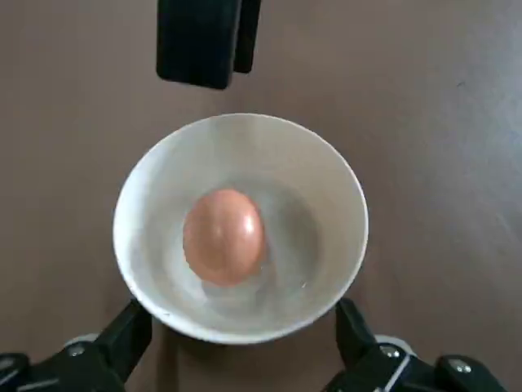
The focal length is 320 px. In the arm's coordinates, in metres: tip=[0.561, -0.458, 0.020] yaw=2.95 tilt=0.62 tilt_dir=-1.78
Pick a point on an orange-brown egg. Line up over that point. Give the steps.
Orange-brown egg: at (224, 238)
Going straight down, the gripper lands at: (246, 307)
Gap right in the picture ≈ -0.010 m
Gap up in the picture ≈ 0.026 m
Picture right, in the arm's axes = (cos(yaw), sin(yaw)) = (cos(2.95), sin(2.95)) = (-0.982, 0.190)
Picture up, in the arm's axes = (-sin(yaw), cos(yaw)) = (-0.190, -0.982)
Move = gap right * picture right + gap up * picture up = -0.010 * (-0.982, 0.190) + 0.026 * (-0.190, -0.982) = (0.005, -0.027) m
Goal = tip + move = (0.561, -0.458) + (0.005, -0.027) = (0.566, -0.485) m
Length of the move = sqrt(0.005^2 + (-0.027)^2) = 0.027 m
Lined up to begin with (within 0.02 m)? 0.027 >= 0.02, so no
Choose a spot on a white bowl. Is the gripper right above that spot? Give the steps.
White bowl: at (327, 175)
Going straight down, the gripper lands at: (246, 307)
Gap right in the picture ≈ 0.043 m
Gap up in the picture ≈ 0.062 m
Picture right, in the arm's axes = (cos(yaw), sin(yaw)) = (cos(2.95), sin(2.95)) = (-0.982, 0.190)
Picture up, in the arm's axes = (-sin(yaw), cos(yaw)) = (-0.190, -0.982)
Move = gap right * picture right + gap up * picture up = 0.043 * (-0.982, 0.190) + 0.062 * (-0.190, -0.982) = (-0.054, -0.053) m
Goal = tip + move = (0.561, -0.458) + (-0.054, -0.053) = (0.507, -0.511) m
Length of the move = sqrt((-0.054)^2 + (-0.053)^2) = 0.076 m
Lined up (within 0.02 m)? 0.076 >= 0.02, so no
